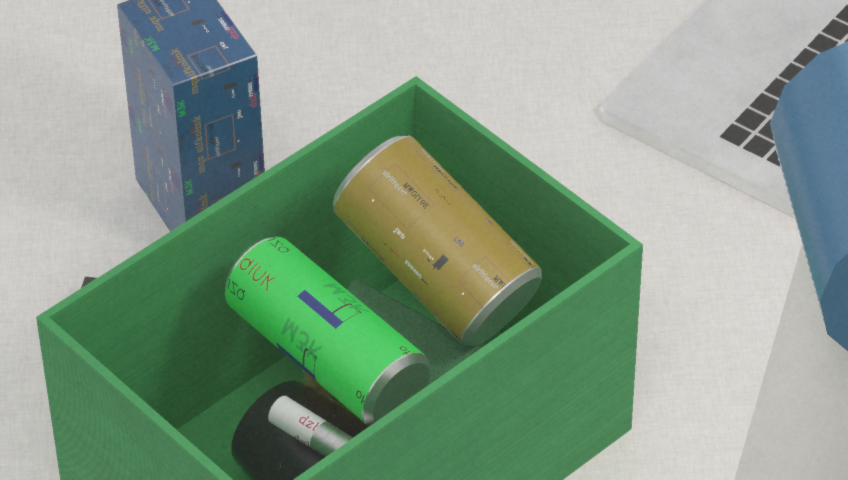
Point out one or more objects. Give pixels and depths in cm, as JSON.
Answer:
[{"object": "battery", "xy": [306, 426], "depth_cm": 180.0}, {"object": "box", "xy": [189, 104], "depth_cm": 194.5}]

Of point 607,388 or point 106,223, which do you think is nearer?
point 607,388

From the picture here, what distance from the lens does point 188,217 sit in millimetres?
2014

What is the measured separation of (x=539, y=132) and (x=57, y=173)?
0.334 meters

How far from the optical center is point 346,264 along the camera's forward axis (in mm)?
1972

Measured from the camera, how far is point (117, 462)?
5.905ft

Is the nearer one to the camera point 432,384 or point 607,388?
point 432,384

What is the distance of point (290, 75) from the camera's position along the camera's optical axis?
2.168 m

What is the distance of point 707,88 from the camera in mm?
2138

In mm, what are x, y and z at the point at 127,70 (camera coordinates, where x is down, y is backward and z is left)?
(-112, -2015, 195)

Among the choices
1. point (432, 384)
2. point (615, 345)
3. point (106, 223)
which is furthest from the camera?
point (106, 223)

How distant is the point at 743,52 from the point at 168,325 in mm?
516

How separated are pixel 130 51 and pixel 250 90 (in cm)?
8.8

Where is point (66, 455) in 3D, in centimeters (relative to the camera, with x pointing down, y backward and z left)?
(13.1, -185.9, 21.7)

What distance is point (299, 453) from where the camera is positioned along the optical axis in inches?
71.71

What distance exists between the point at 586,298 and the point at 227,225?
0.225 m

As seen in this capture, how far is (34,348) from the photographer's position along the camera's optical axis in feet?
6.533

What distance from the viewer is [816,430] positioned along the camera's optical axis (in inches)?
55.50
